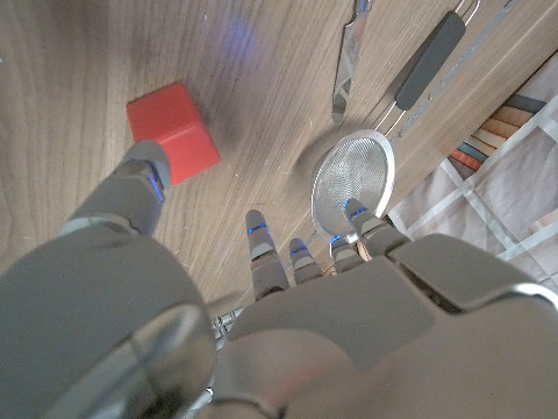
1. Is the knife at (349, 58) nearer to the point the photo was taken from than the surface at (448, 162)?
Yep.
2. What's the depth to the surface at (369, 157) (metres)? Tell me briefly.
The camera is 0.327 meters from the surface at (369, 157).
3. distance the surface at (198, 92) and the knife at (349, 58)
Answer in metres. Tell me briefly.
0.132 meters
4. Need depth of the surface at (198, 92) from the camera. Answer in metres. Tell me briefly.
Roughly 0.202 meters from the viewpoint.
